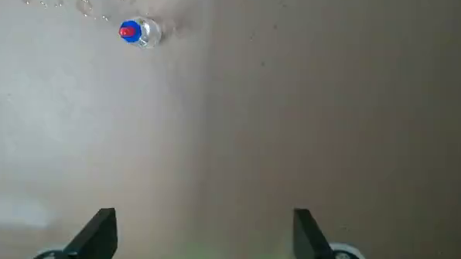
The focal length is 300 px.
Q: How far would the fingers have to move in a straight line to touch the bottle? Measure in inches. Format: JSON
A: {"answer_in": 16}
